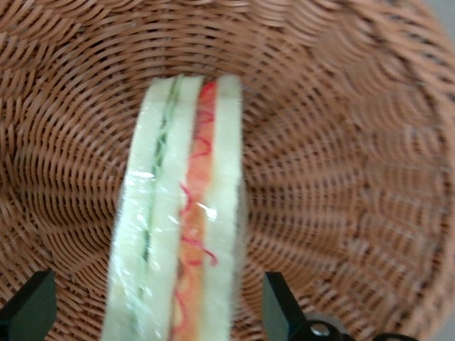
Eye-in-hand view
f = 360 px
**Question:** If you stood in front of the camera, facing it, which way, left or right, would you turn your head to look straight at the basket at pixel <9, 120>?
**Answer:** Right

**Question:** To keep the part of the basket at pixel <9, 120> in view, which half of the photo should you cover, the left or right?
**Answer:** Right

